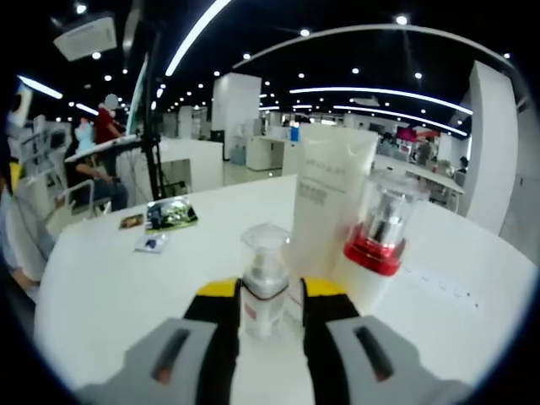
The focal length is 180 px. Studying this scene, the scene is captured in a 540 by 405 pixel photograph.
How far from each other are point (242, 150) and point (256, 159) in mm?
612

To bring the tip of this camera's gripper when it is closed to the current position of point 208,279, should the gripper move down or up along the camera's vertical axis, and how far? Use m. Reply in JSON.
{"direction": "down", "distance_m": 0.050}

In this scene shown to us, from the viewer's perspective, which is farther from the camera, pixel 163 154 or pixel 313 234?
pixel 163 154

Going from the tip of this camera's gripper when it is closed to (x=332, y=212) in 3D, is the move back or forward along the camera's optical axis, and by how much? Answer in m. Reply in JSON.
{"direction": "back", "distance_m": 0.019}

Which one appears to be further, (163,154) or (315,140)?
(163,154)

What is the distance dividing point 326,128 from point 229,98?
460.5 centimetres

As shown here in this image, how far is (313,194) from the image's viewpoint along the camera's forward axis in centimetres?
11.8

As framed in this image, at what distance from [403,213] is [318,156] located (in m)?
0.065

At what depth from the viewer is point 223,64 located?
3.279 m

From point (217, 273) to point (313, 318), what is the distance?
0.186m

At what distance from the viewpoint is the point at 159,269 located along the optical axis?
0.681 ft

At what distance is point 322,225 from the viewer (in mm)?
115

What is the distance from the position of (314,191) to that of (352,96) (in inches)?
255.15

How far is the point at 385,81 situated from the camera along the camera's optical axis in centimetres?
292.0

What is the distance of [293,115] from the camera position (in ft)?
16.948

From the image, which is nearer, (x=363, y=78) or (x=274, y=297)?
(x=274, y=297)

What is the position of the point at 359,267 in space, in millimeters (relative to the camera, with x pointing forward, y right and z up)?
(84, 49, -37)

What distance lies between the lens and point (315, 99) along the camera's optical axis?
521.8 cm

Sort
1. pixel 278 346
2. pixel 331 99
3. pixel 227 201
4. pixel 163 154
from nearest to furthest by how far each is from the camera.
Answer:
1. pixel 278 346
2. pixel 227 201
3. pixel 163 154
4. pixel 331 99

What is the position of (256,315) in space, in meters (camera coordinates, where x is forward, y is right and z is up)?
(0.114, -0.011, -0.087)

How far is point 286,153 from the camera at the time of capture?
2882 mm

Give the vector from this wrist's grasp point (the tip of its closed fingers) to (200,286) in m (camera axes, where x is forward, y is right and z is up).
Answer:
(0.068, -0.102, -0.055)

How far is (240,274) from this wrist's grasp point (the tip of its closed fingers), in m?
0.120

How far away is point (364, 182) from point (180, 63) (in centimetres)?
476.6

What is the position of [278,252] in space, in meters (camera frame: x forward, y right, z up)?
(0.098, 0.004, -0.030)

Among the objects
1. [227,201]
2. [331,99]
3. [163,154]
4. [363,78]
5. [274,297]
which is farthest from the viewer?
[331,99]

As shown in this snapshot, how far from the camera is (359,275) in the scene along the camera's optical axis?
0.084 metres
